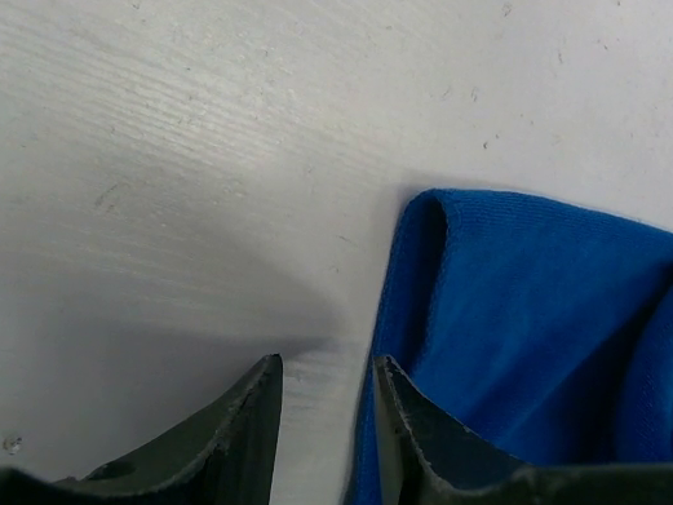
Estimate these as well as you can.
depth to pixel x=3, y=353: 0.114 meters
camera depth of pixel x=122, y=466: 0.072 meters
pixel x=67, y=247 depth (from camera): 0.117 meters
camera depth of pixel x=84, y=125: 0.115 meters
